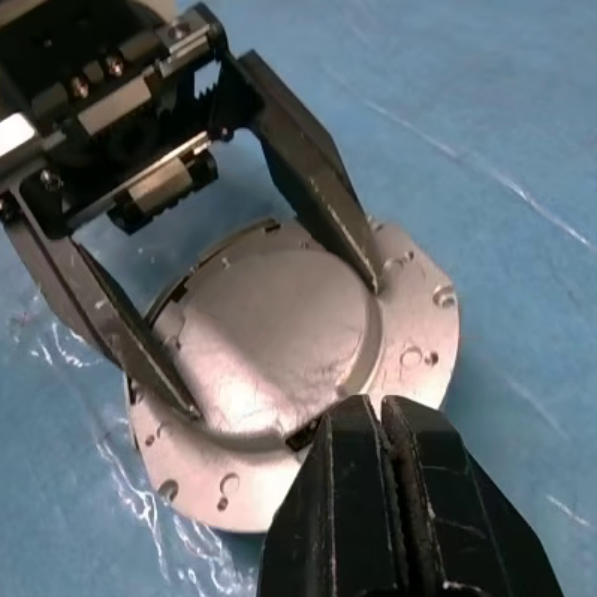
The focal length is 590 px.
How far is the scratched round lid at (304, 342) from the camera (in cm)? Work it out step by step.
Physical size ≈ 9.5 cm
Edges: (142, 458), (426, 256)
Size in pixels = √((426 − 142)² + (458 − 256)²) = 349 px
Depth = focal length × physical size ÷ size in pixels = 590 × 9.5 ÷ 349 = 16.1 cm
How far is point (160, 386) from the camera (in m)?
0.148
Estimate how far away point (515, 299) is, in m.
0.198
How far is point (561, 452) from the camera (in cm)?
16.6
